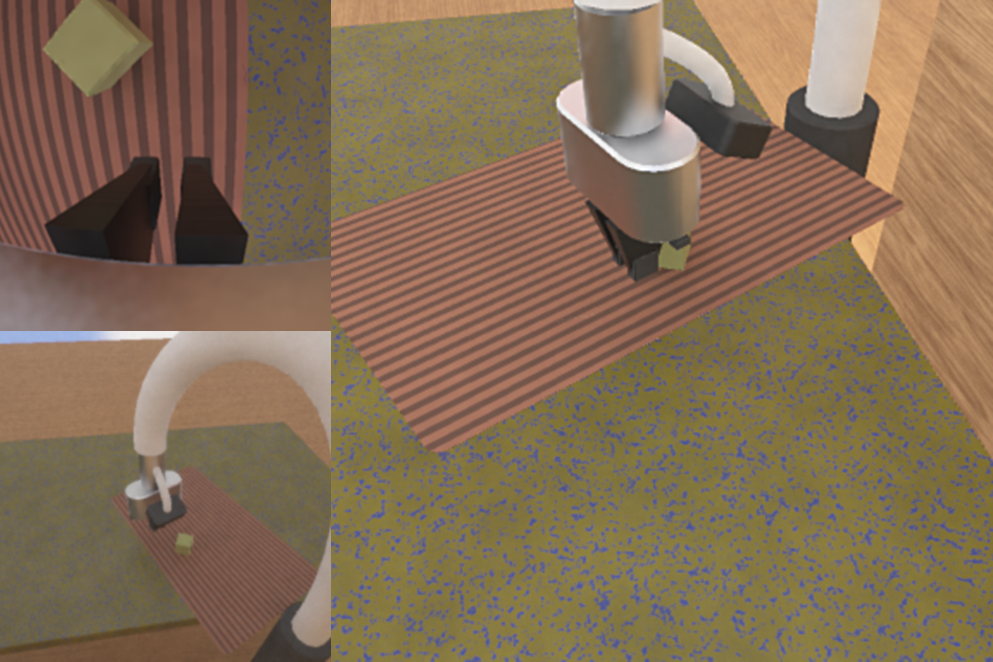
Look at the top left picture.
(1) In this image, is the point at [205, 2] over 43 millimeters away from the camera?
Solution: Yes
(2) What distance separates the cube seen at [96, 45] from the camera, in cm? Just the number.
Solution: 9.2
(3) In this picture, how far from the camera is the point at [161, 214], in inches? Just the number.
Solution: 6.4
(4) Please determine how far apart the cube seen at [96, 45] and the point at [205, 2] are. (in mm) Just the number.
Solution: 57
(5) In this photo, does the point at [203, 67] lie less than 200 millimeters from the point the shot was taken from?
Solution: Yes
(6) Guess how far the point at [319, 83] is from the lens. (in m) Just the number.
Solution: 0.113
